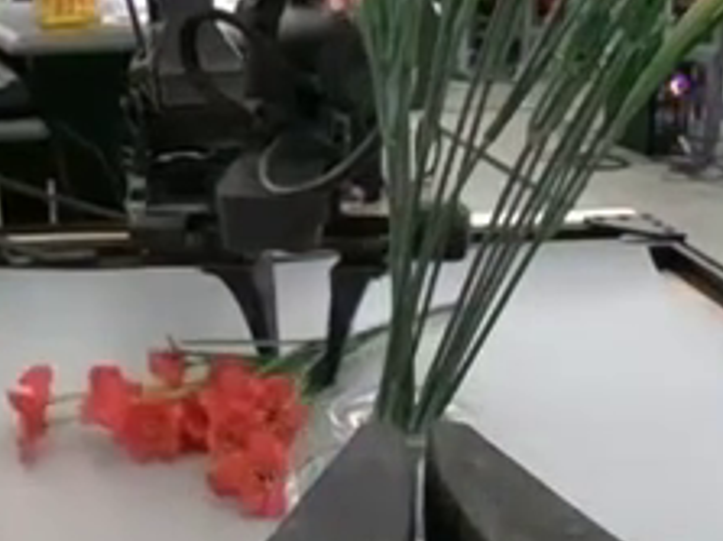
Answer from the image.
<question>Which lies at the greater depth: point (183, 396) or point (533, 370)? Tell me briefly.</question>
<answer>I think point (533, 370).</answer>
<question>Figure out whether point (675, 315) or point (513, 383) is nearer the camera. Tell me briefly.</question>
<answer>Point (513, 383) is nearer the lens.</answer>
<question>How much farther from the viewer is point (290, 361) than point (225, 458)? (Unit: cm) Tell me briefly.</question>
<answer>Close to 9.1 centimeters.</answer>
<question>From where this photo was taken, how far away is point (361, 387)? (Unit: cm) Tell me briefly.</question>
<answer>It's about 57.4 centimeters away.</answer>
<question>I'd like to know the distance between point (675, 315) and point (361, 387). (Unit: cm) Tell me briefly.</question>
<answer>They're about 25.1 centimeters apart.</answer>
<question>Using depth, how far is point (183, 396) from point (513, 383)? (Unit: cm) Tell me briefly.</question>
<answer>Around 19.3 centimeters, point to point.</answer>
